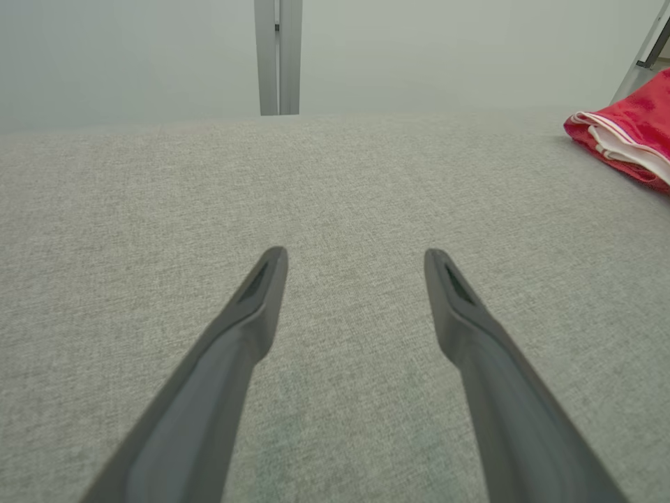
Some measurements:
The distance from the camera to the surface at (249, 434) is 124 mm.
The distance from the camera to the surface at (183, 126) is 316 mm.
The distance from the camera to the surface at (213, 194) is 222 mm.
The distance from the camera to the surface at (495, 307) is 175 mm.
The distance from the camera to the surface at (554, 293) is 186 mm.
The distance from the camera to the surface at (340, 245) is 197 mm.
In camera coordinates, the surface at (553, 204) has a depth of 255 mm.
